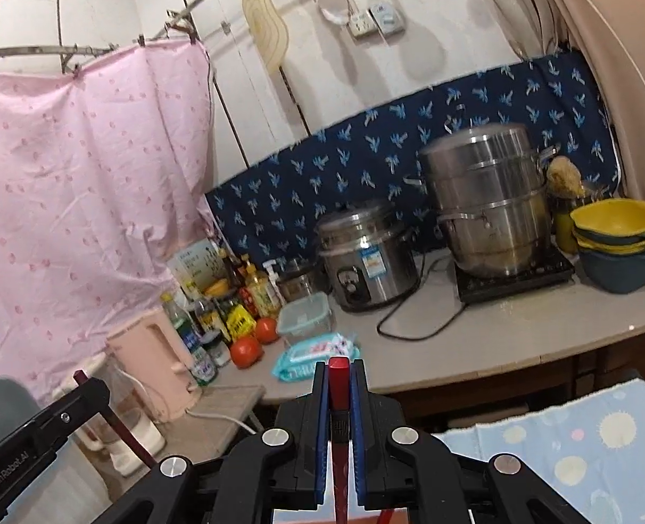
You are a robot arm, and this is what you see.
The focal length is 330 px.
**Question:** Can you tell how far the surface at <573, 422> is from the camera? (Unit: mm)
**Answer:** around 313 mm

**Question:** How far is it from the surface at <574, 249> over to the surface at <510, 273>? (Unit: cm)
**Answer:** around 25.1 cm

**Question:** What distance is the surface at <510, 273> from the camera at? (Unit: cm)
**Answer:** around 64.1 cm

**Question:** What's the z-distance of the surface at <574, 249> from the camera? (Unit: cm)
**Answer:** around 67.4 cm

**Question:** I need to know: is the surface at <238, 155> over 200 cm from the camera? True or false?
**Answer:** false

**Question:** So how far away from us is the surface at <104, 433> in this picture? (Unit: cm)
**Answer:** around 55.2 cm

